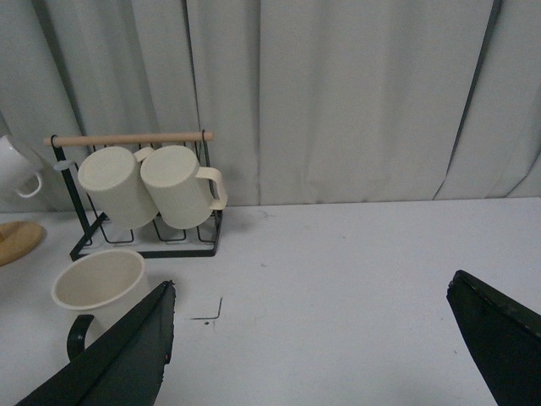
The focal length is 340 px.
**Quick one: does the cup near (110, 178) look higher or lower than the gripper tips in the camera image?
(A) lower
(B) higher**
(B)

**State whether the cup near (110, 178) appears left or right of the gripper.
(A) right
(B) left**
(B)

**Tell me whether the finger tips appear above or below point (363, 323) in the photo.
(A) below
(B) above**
(B)

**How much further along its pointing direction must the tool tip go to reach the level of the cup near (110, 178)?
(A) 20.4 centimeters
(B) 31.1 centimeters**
(B)

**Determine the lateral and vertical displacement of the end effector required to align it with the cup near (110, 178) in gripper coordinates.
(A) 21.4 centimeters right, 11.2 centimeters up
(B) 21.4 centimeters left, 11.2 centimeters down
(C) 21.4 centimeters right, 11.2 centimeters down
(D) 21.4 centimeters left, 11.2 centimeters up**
(B)

